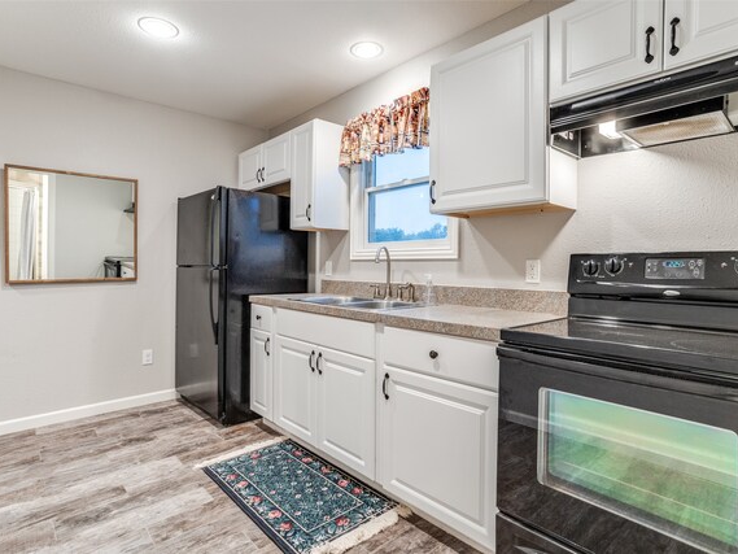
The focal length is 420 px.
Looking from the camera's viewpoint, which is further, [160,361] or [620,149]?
[160,361]

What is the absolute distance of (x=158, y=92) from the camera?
3188 mm

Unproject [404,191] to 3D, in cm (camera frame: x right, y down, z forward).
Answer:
(23, -56, 278)

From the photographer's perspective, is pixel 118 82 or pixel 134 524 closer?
pixel 134 524

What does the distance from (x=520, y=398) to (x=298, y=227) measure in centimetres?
212

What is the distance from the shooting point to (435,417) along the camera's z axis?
5.51ft

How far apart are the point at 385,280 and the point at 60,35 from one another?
7.79 ft

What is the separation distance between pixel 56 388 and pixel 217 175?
206 cm

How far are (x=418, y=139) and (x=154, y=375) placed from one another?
280 centimetres

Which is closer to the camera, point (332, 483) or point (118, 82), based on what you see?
point (332, 483)

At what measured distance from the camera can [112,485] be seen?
217 cm

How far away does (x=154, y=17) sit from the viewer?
2.21m

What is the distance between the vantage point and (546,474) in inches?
50.7

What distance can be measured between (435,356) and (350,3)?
1.77 metres

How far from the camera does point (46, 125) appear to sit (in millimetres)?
2957

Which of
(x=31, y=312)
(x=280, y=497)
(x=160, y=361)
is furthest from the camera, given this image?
(x=160, y=361)

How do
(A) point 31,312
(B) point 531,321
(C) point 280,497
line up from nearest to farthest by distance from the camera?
(B) point 531,321, (C) point 280,497, (A) point 31,312

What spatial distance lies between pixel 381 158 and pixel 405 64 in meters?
0.61

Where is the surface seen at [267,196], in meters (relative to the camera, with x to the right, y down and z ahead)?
(-0.75, -0.59, 3.12)

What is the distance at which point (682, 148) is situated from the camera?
1590 mm

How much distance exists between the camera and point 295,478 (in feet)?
7.26

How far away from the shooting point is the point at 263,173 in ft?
11.3

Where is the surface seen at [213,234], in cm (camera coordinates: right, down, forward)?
(-108, -30, 294)
